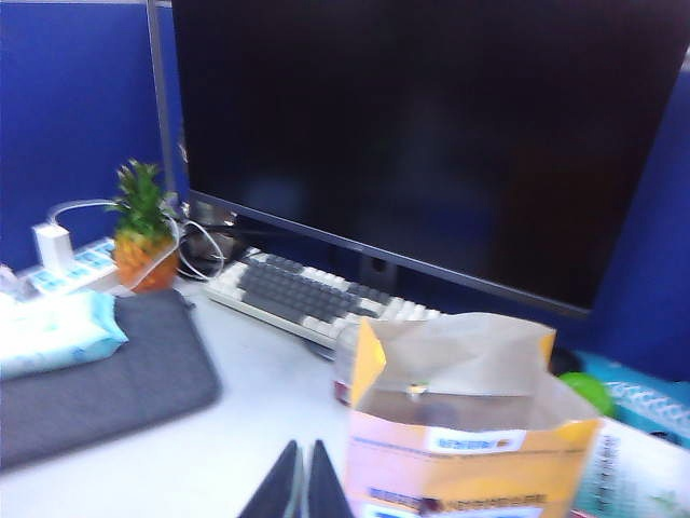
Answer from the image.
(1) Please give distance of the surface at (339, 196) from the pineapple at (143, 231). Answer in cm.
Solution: about 34.3 cm
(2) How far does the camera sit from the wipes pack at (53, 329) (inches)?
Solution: about 25.6 in
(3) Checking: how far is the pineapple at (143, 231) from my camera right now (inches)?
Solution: about 31.3 in
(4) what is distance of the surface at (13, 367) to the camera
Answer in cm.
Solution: about 61.0 cm
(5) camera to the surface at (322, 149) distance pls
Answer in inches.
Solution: about 25.7 in
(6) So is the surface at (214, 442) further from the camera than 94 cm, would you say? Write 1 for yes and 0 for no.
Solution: 0
